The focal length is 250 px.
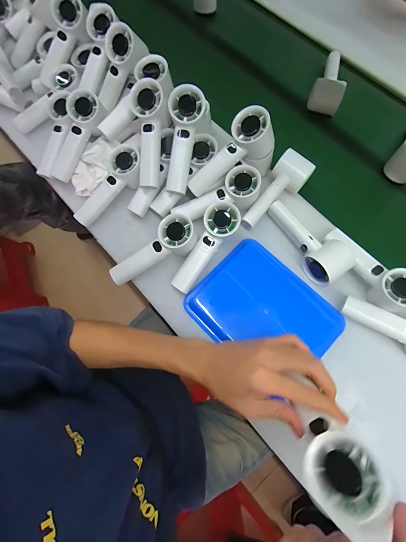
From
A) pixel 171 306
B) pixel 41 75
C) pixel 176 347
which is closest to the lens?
pixel 176 347

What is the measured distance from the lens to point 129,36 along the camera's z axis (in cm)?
42.1

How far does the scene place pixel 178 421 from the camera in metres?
0.470

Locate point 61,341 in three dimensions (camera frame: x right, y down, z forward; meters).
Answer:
(-0.185, 0.093, 0.330)

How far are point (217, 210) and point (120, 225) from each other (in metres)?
0.184

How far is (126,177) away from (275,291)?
31.2 centimetres

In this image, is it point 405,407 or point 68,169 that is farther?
point 68,169

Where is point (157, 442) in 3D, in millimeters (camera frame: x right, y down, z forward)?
(-73, 274, 402)

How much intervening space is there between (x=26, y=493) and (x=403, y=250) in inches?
27.17

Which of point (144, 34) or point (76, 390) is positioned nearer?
point (76, 390)

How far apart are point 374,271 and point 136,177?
1.368ft

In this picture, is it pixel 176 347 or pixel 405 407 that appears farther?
pixel 405 407

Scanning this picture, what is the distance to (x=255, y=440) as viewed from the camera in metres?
0.544

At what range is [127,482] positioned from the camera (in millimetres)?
301

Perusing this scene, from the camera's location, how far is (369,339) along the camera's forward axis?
0.401 m

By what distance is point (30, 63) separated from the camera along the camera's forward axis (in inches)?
19.77

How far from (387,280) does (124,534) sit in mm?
453

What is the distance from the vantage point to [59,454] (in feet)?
0.824

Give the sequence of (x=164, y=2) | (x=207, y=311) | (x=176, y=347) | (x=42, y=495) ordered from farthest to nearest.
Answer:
(x=164, y=2)
(x=207, y=311)
(x=176, y=347)
(x=42, y=495)

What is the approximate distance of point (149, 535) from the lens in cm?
28.2

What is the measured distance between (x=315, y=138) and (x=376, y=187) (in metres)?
0.162

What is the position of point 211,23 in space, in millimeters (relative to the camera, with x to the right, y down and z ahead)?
(24, -682, 696)

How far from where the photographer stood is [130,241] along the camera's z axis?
463mm
